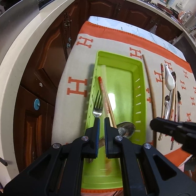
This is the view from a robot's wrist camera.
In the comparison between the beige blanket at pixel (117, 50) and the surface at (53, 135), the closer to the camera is the surface at (53, 135).
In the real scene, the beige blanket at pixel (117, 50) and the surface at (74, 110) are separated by 222 millimeters, point to point.
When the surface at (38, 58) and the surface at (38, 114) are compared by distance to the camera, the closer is the surface at (38, 58).
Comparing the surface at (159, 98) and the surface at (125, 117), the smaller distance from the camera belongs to the surface at (125, 117).
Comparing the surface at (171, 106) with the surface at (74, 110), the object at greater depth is the surface at (171, 106).
